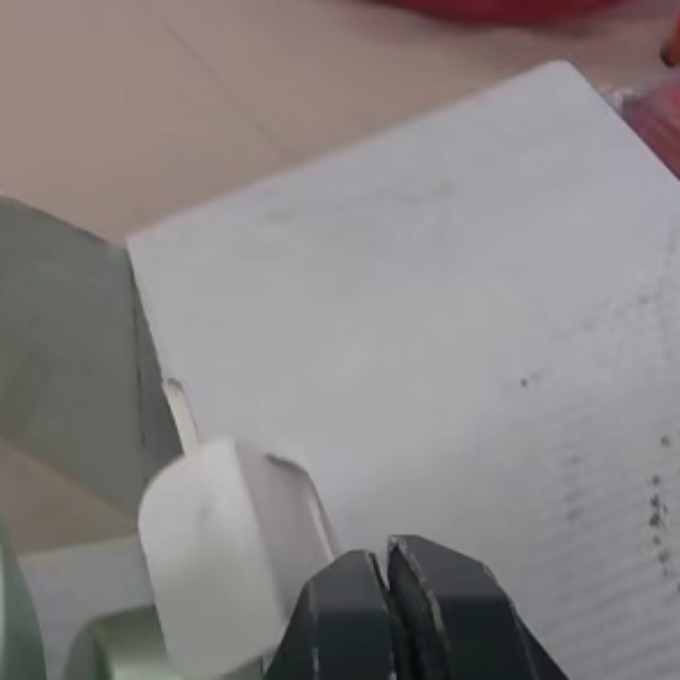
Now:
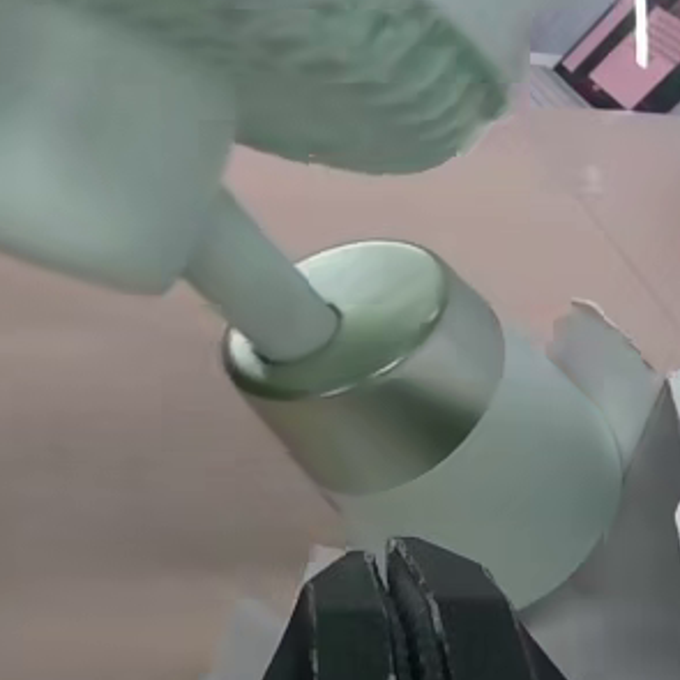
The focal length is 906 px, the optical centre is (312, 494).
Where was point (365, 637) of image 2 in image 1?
on the gripper
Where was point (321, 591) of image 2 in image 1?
on the gripper
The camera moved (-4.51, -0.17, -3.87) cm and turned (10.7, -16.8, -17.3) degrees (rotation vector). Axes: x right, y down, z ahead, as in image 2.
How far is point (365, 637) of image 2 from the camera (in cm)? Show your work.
In image 1: it moves with the camera, so can't triangulate
Depth by eye ≈ 7.1 cm
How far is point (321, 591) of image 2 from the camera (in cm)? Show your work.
In image 1: it moves with the camera, so can't triangulate
Depth by eye ≈ 7.8 cm
